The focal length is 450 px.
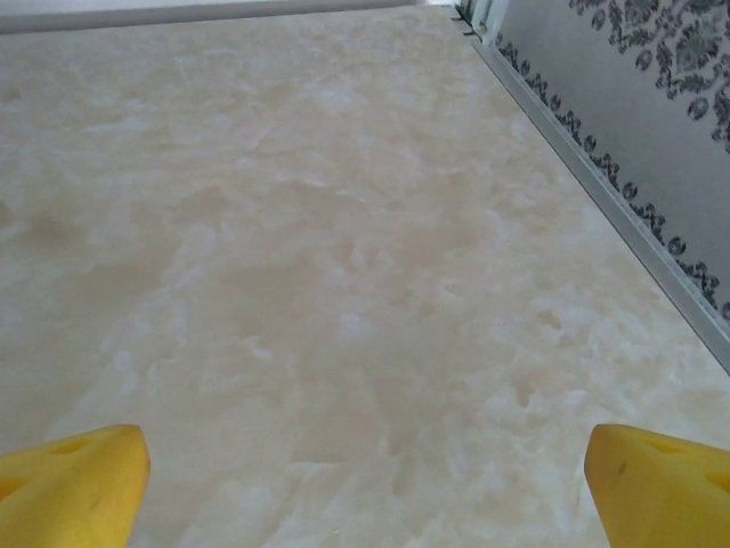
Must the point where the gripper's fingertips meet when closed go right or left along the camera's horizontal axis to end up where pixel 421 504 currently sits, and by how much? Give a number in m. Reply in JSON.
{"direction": "right", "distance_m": 0.024}

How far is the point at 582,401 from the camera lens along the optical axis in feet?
0.74

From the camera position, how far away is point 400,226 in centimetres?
27.9

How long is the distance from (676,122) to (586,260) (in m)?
0.13

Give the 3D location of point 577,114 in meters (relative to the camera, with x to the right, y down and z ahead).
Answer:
(0.188, -0.145, 0.394)

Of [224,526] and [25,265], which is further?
[25,265]

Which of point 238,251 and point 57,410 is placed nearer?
point 57,410

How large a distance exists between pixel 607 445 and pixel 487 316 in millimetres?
164

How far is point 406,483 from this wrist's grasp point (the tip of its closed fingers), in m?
0.12

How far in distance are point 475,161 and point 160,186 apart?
0.697 feet

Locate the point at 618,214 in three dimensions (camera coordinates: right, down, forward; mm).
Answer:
(174, -44, 305)

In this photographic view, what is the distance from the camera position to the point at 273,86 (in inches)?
13.71

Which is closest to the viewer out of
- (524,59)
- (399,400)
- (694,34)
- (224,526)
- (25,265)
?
(224,526)

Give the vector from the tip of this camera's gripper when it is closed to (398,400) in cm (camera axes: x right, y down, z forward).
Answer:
(1.6, 2.3, 12.4)

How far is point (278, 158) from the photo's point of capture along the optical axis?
30.4 cm

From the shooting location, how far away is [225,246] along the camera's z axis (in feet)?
0.85

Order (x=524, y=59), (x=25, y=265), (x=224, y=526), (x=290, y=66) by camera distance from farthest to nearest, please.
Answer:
(x=524, y=59), (x=290, y=66), (x=25, y=265), (x=224, y=526)

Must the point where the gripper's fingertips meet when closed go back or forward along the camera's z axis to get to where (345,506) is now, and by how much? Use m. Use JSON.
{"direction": "forward", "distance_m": 0.096}

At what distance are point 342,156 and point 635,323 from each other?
0.689ft

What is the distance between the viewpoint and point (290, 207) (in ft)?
0.92

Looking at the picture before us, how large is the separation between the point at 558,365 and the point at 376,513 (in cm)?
12.0

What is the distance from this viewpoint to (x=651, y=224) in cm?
33.6

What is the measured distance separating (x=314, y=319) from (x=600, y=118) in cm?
30.1

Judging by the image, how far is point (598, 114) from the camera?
0.37 metres

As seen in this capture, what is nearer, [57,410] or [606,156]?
[57,410]

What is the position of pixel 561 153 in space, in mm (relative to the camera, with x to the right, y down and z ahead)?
(148, -95, 337)

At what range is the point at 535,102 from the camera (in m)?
0.39
